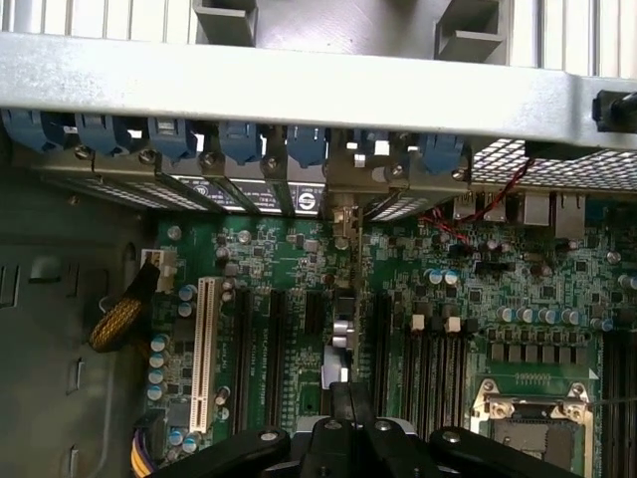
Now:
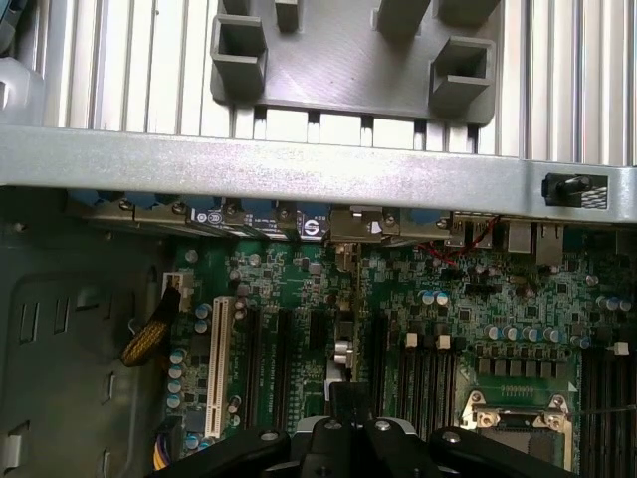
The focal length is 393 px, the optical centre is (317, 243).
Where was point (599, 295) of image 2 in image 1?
[621, 273]
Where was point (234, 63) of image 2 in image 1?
[219, 16]
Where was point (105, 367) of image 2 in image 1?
[70, 352]
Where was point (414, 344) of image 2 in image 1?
[421, 327]
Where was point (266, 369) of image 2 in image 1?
[257, 357]
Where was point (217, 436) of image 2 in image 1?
[203, 431]
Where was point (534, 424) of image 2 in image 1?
[552, 415]
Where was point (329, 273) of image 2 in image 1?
[327, 250]
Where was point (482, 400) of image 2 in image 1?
[495, 389]
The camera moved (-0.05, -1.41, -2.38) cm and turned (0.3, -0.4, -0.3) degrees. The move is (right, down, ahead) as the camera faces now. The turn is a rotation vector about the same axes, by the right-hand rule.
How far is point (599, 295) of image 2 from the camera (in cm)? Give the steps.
Match in image 1: (621, 273)
Lens distortion: small
Without the rotation = (621, 273) rotated by (-0.3, 0.4, 0.3) degrees = (625, 277)
Parallax in x = 625 - 599 = 26 px
Pixels from centre = 625 - 317 = 308 px
Depth = (focal length * move right - pixels from centre * move ahead) / parallax = (393 * (-0.05) - 308 * (-2.38)) / 26 = (-19.65 - (-733.04)) / 26 = 713.39 / 26 = 27.4 cm
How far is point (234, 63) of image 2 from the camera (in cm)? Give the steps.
Match in image 1: (219, 16)
Lens distortion: small
Without the rotation = (219, 16) rotated by (-0.3, 0.4, 0.3) degrees = (223, 19)
Parallax in y = 19 - 63 = -44 px
Pixels from centre = 19 - 243 = -224 px
Depth = (focal length * move down - pixels from centre * move ahead) / parallax = (393 * (-1.41) - (-224) * (-2.38)) / (-44) = (-554.13 - 533.12) / (-44) = -1087.25 / (-44) = 24.7 cm
